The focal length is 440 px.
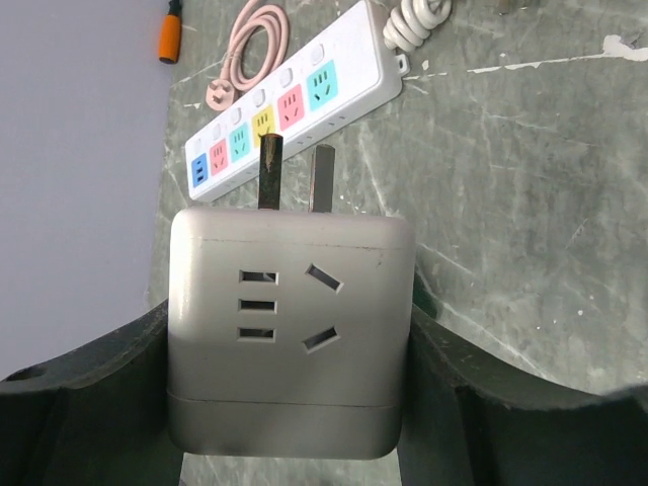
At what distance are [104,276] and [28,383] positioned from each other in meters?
0.630

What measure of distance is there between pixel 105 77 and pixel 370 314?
62.9 centimetres

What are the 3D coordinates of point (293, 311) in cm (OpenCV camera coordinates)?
(-0.7, 1.5, 9.4)

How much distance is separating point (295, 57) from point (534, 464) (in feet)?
1.329

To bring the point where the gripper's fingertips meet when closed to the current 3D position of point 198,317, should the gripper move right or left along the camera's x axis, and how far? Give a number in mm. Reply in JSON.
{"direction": "left", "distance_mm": 18}

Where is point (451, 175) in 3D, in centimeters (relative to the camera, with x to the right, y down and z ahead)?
(9.2, -4.9, 32.1)

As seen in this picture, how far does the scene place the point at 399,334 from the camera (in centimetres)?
9.8

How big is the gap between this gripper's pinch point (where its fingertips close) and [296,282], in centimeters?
5.6

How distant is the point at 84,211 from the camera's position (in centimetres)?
59.7

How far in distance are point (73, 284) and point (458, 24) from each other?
1.884 ft

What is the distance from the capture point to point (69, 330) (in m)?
0.609

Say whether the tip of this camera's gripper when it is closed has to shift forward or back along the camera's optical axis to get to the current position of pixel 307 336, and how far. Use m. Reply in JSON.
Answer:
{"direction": "back", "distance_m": 0.054}

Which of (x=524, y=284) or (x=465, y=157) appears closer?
(x=524, y=284)

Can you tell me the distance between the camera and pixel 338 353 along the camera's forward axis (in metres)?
0.096

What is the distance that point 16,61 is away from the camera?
0.514 meters

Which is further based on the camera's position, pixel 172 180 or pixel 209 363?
pixel 172 180

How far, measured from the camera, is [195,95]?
59.2 centimetres

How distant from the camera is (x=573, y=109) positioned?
265mm

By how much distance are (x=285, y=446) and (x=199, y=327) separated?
0.033 metres

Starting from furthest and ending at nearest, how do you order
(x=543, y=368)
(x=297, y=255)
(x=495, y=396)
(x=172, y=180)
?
(x=172, y=180), (x=543, y=368), (x=297, y=255), (x=495, y=396)

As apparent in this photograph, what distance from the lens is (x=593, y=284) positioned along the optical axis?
254 mm

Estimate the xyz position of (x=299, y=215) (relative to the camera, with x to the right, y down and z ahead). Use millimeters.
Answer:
(-5, -6, 96)

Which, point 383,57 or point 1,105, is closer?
point 383,57

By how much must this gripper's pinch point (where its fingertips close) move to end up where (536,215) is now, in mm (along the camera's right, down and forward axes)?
(143, -36, 129)

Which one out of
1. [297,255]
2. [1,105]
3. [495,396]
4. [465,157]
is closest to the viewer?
[495,396]

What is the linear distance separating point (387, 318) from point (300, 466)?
1.254ft

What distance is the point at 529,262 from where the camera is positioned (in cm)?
28.0
